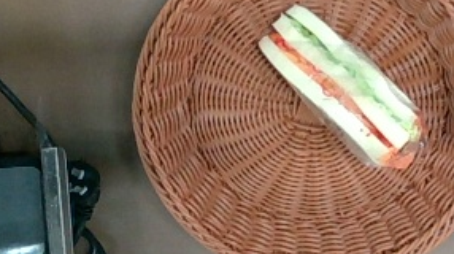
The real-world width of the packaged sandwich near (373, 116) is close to 0.053m.
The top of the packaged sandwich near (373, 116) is 0.131m above the work surface.
